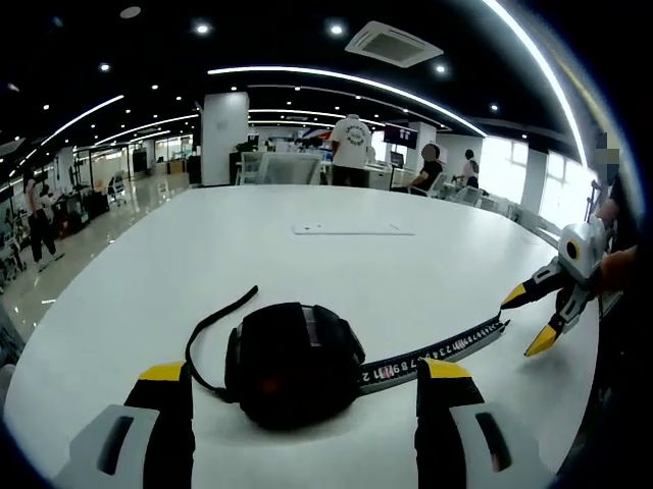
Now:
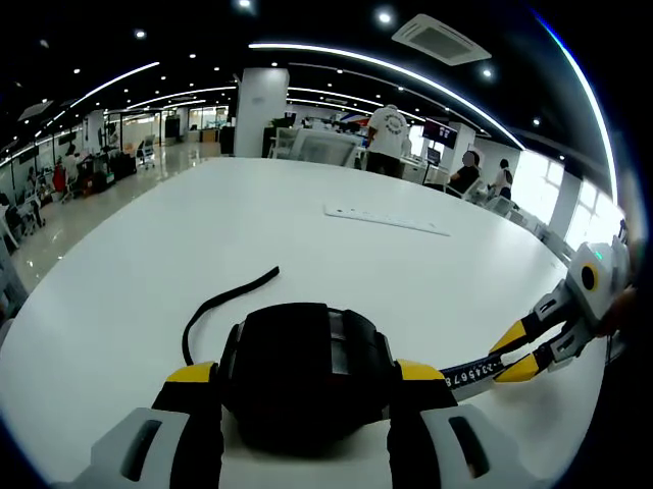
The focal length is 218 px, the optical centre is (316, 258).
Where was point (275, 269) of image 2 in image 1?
[255, 288]
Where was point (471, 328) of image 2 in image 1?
[445, 313]
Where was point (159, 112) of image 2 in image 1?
[126, 146]
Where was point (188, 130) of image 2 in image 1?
[155, 163]
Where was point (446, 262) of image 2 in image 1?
[414, 259]
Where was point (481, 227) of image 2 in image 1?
[448, 221]
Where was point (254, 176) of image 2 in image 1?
[225, 205]
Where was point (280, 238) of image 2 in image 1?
[256, 261]
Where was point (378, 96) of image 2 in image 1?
[336, 108]
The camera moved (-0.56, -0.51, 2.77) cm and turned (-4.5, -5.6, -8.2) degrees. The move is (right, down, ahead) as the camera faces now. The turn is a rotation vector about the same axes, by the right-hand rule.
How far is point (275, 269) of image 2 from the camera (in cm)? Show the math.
Same point in image 1: (255, 288)
Lens distortion: small
Without the rotation = (255, 288) rotated by (4.5, 5.6, 8.2) degrees = (275, 263)
Disparity in y = 263 - 269 = -6 px, too small to triangulate
Depth ≈ 22.6 cm
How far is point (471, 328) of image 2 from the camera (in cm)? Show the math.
Same point in image 1: (445, 313)
Lens distortion: too large to triangulate
Depth ≈ 19.7 cm
